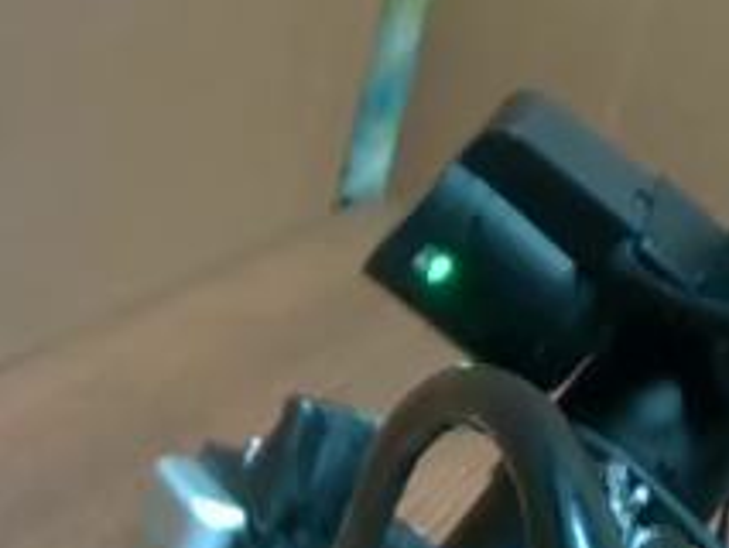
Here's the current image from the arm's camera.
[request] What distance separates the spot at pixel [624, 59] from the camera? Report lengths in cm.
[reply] approx. 96.4 cm
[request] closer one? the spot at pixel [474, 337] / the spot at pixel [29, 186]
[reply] the spot at pixel [474, 337]
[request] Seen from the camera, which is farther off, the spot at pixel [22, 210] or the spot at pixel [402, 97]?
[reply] the spot at pixel [402, 97]
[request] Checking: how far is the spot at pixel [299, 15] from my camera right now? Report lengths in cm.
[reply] approx. 92.5 cm
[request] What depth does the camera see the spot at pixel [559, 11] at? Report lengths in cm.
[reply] approx. 98.6 cm
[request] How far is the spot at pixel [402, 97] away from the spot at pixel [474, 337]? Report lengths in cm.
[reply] approx. 81.6 cm
